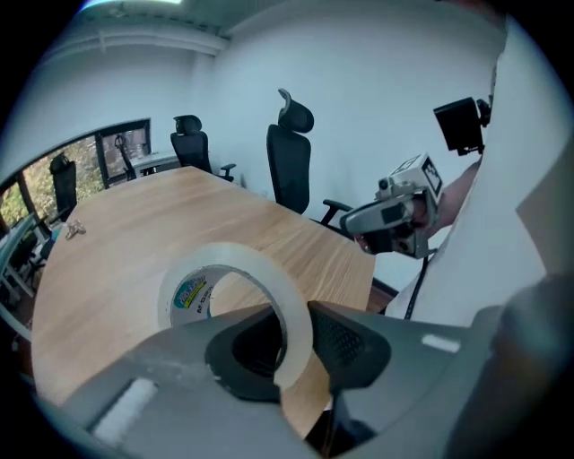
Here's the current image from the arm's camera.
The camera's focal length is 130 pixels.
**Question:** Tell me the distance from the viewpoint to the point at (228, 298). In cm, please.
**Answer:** It's about 18.8 centimeters away.

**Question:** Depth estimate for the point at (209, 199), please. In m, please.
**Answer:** It's roughly 0.428 meters from the lens.

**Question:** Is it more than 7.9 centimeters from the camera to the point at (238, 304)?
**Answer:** yep

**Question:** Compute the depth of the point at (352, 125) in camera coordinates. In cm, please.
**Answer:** It's 76.0 centimeters away.

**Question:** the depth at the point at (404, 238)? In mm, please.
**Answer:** I'd say 167 millimeters.

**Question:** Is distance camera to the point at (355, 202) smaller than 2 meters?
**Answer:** yep

